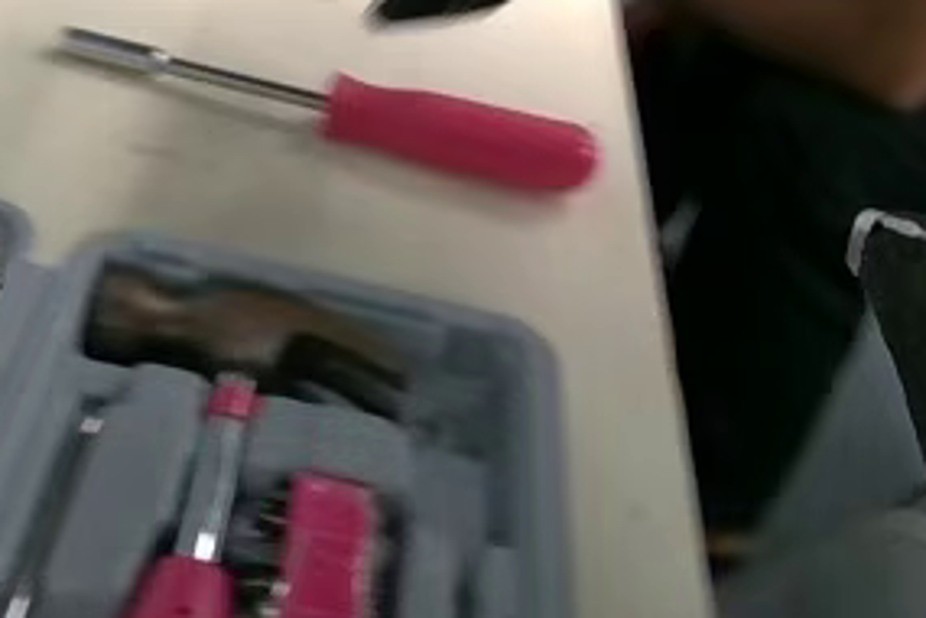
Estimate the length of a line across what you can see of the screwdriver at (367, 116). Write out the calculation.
Real size ~ 17.0 cm
Opposite edges: (59, 48), (595, 167)
Size in the image = sqrt((595 - 59)**2 + (167 - 48)**2) = 549 px
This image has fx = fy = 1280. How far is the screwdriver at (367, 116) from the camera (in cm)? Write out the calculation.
Distance = focal length * real size / size in the image = 1280 * 17.0 / 549 = 39.6 cm
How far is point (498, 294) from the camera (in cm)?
34.6
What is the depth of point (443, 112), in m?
0.390
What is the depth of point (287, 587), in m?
0.230
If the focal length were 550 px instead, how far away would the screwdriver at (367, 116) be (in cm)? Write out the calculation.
Distance = focal length * real size / size in the image = 550 * 17.0 / 549 = 17.0 cm
